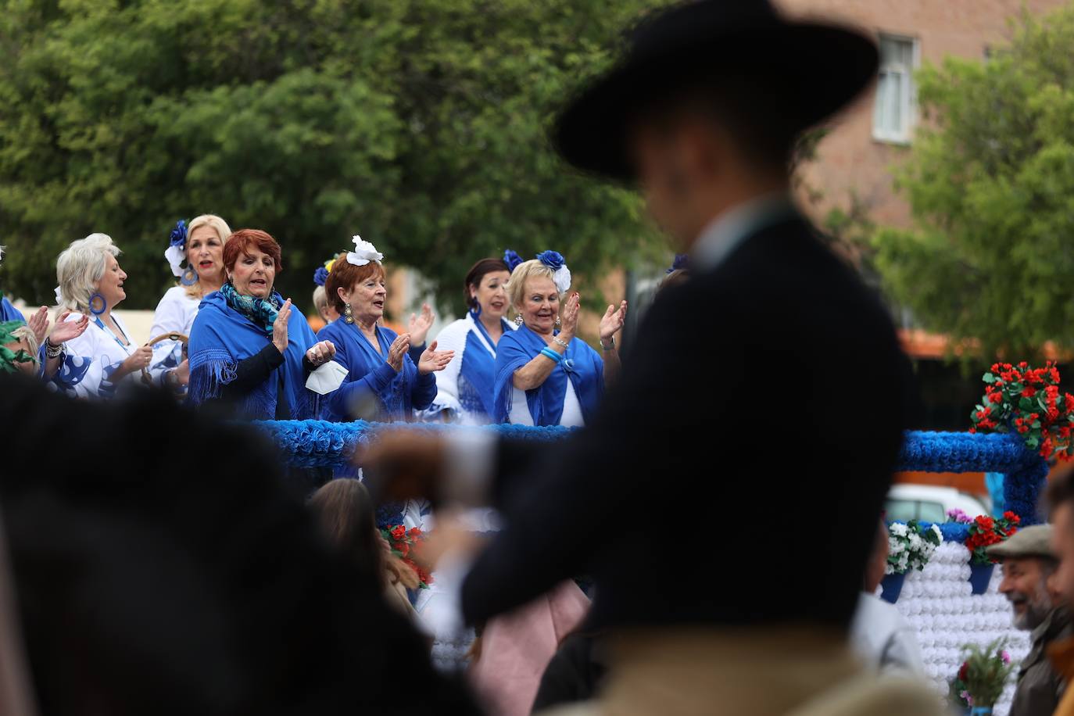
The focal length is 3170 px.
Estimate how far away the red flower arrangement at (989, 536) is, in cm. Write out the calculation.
Endpoints: (1011, 511), (970, 563)
Real size ≈ 35.0 cm
Size in the image = √((1011 − 970)² + (563 − 511)²) = 66 px
Depth = focal length × real size / size in the image = 3170 × 35.0 / 66 = 1681.1 cm
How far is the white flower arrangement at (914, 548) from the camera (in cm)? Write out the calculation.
Endpoints: (888, 541), (943, 541)
Real size ≈ 27.9 cm
Size in the image = 943 − 888 = 55 px
Depth = focal length × real size / size in the image = 3170 × 27.9 / 55 = 1608.1 cm
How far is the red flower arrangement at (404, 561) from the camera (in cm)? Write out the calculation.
Endpoints: (398, 524), (411, 590)
Real size ≈ 28.3 cm
Size in the image = √((411 − 398)² + (590 − 524)²) = 67 px
Depth = focal length × real size / size in the image = 3170 × 28.3 / 67 = 1339.0 cm
